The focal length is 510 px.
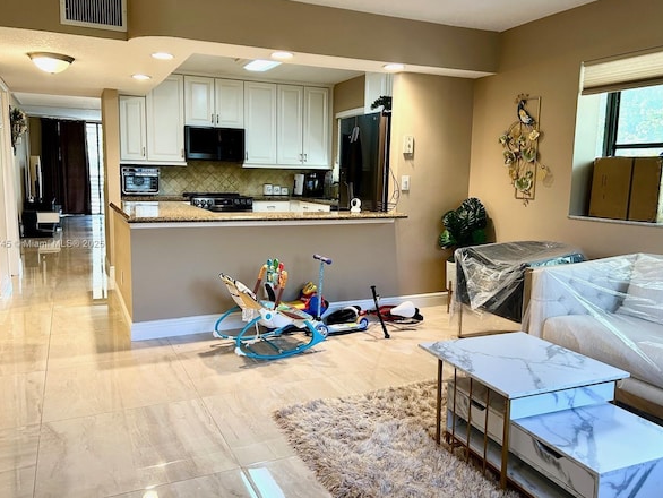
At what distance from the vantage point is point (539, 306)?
9.55 feet

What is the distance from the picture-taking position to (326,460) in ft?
7.07

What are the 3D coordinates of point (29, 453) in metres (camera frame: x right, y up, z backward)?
(-1.31, -0.89, -2.20)

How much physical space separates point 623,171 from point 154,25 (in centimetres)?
318

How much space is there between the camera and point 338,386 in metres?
2.94

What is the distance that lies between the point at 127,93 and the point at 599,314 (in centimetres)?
511

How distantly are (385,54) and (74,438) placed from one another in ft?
10.7

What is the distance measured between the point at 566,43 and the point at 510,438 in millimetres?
3035

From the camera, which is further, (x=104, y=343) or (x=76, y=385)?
(x=104, y=343)

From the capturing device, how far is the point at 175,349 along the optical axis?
3489mm

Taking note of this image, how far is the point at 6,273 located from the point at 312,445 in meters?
3.90

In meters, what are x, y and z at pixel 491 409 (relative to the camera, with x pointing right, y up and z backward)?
(0.63, -0.63, -2.02)

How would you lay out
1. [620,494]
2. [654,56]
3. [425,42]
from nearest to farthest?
[620,494]
[654,56]
[425,42]

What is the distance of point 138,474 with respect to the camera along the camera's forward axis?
2057 mm

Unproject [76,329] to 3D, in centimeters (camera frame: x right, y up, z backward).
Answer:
(-197, -62, -388)

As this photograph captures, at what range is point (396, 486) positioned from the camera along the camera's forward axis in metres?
1.99

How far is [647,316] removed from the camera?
9.19 ft

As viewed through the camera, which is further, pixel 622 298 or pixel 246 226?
pixel 246 226

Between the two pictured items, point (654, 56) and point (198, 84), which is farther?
point (198, 84)

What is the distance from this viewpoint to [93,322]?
410 cm

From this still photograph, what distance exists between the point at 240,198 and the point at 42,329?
3.01m

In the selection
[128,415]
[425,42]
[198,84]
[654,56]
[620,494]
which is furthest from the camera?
[198,84]

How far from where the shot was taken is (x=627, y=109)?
3.61 m
